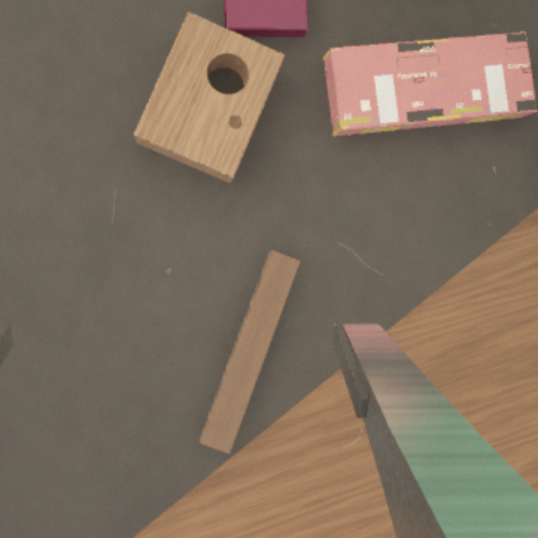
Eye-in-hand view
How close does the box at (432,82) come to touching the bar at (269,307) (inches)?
about 3.1 inches
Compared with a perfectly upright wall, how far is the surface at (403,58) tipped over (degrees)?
about 90°
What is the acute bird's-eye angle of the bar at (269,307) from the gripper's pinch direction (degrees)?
about 69°
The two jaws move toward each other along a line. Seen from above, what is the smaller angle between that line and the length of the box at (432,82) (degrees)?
about 6°
